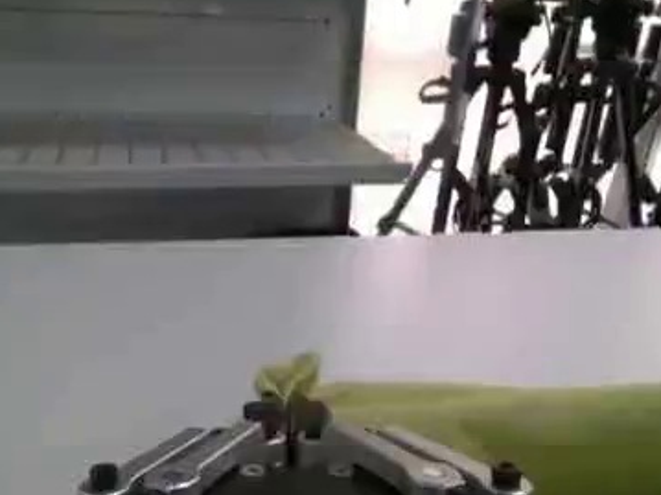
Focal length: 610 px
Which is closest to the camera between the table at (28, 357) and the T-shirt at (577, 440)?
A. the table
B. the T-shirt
B

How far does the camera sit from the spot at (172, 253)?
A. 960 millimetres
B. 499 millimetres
B

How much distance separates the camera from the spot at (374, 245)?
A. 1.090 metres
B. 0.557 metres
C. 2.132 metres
B

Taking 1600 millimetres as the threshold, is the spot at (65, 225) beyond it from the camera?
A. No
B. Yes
A

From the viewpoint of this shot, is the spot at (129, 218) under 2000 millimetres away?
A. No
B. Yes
B

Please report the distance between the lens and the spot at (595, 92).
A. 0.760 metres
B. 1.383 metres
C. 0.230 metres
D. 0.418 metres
B

